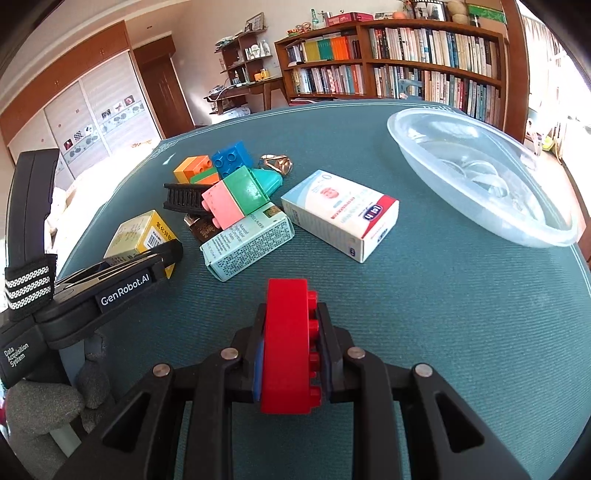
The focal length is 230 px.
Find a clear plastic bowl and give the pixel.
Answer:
[480,206]

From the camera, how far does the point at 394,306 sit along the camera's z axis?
11.9cm

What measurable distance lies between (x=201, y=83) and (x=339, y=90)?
9.877 feet

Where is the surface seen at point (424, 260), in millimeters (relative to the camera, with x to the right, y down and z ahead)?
(88, 6, 132)

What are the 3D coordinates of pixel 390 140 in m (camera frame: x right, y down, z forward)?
(0.127, -0.143, 0.245)

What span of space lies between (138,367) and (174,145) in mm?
512

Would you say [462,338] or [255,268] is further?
[255,268]

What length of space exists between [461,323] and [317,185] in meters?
0.138

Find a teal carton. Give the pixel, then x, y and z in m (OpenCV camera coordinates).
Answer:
(251, 241), at (-0.026, -0.007, 0.146)

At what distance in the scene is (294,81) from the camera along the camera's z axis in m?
1.470

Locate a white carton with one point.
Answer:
[341,212]

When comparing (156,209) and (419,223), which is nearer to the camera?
(419,223)

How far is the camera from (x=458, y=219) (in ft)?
0.477

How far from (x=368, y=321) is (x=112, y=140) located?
11.914 ft

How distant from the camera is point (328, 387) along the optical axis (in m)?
0.065

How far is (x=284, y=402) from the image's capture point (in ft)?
0.240

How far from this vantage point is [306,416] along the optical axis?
0.306 feet

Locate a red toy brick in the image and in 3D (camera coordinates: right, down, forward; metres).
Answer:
(286, 343), at (-0.002, 0.038, 0.089)

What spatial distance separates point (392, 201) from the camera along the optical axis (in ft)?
0.457

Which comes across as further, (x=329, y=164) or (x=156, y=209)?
(x=156, y=209)

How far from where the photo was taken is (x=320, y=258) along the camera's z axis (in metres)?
0.153

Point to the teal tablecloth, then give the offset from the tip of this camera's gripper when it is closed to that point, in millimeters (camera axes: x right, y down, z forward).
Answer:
(443, 314), offset (87, -1, -23)
